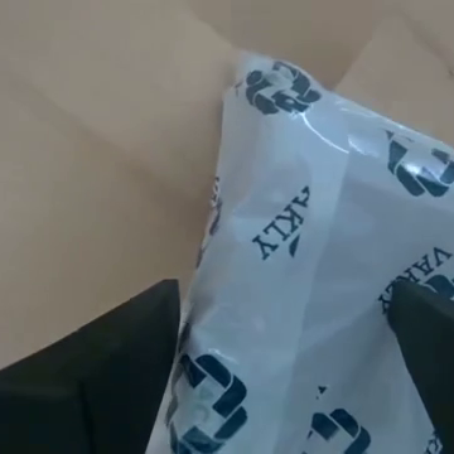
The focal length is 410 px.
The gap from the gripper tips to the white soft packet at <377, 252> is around 0.026 m.
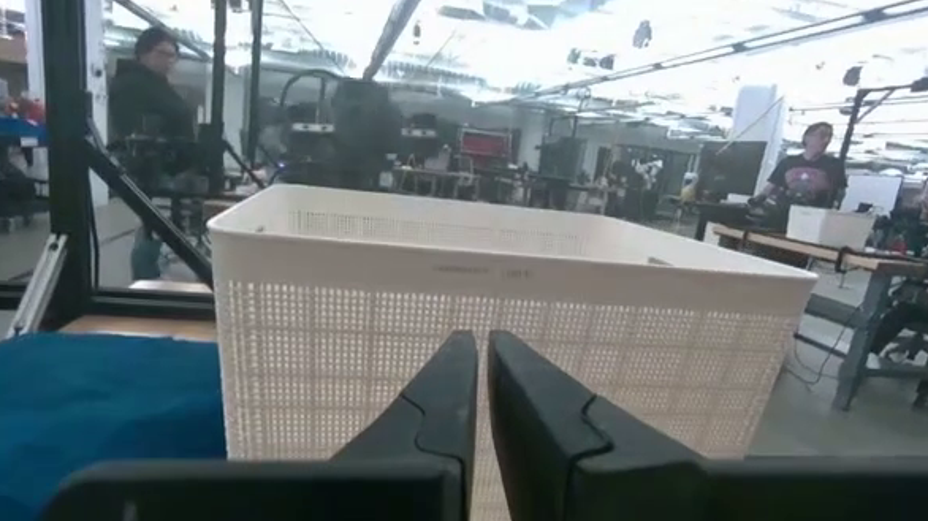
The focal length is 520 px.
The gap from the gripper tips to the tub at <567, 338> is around 0.192 m.
